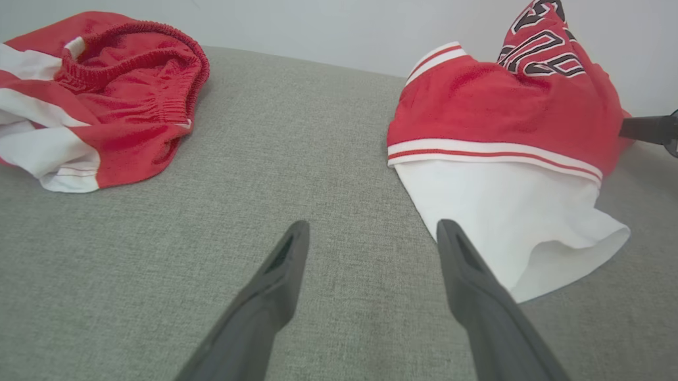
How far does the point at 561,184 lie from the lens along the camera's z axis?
21.2 centimetres

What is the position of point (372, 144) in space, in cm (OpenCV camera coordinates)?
(2.9, -3.8, 26.7)

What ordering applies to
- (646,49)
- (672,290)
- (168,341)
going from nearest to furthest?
(168,341) → (672,290) → (646,49)

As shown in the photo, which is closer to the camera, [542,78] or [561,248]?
[561,248]

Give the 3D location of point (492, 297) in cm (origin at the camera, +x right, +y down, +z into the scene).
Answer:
(3.6, 2.6, 7.0)

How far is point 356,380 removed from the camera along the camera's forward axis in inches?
5.48

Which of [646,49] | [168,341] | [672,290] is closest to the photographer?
[168,341]

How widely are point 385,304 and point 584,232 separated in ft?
0.47

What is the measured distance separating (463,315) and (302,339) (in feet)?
0.32

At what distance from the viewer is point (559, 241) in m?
0.19

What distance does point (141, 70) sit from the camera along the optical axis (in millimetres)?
278

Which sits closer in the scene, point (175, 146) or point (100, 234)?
point (100, 234)

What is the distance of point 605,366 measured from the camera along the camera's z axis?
0.14 metres

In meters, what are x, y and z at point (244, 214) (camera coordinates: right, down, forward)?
(-0.058, 0.016, 0.204)

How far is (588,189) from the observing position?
8.26 inches

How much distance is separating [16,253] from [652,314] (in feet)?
1.22

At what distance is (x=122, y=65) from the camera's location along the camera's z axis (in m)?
0.27

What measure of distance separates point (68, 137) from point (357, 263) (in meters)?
0.20

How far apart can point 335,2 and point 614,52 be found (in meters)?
0.47

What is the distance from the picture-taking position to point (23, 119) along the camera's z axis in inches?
8.42

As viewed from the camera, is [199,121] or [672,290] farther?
[199,121]

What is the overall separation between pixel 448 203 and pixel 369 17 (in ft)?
1.42

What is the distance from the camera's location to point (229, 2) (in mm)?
554
